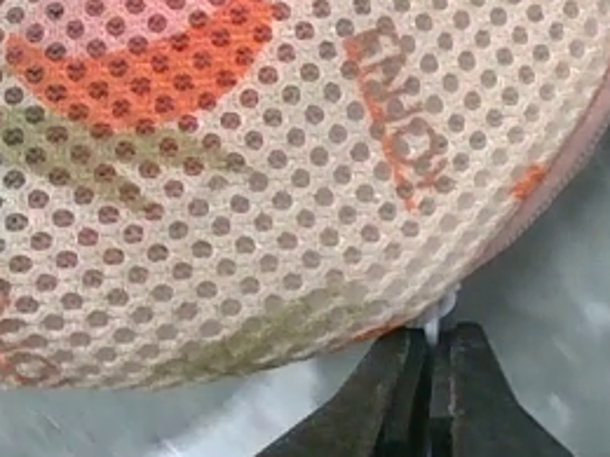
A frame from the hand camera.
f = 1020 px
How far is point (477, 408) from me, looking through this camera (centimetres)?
10.4 cm
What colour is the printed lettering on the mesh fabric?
The lettering is orange.
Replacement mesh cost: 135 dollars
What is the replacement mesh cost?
135 dollars
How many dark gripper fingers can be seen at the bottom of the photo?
Two dark gripper fingers can be seen.
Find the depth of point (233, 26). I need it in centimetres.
12.1 cm
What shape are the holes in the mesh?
Round or slightly oval
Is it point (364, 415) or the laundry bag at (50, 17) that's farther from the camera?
the laundry bag at (50, 17)
